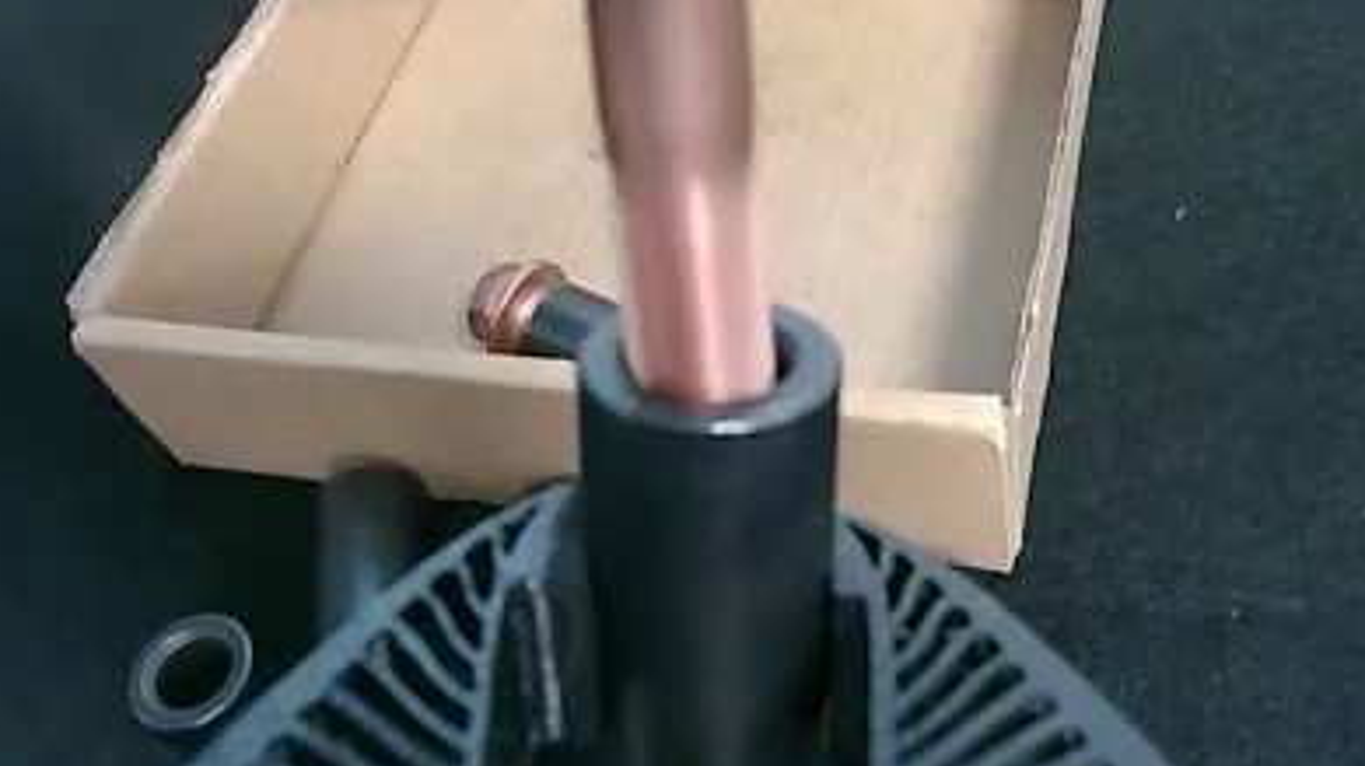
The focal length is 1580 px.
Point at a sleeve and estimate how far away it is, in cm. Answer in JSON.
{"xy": [705, 459], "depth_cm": 10.9}
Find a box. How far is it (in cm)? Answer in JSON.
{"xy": [981, 428], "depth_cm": 23.2}
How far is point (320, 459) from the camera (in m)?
0.281
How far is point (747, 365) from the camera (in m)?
0.110
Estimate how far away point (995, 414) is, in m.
0.233
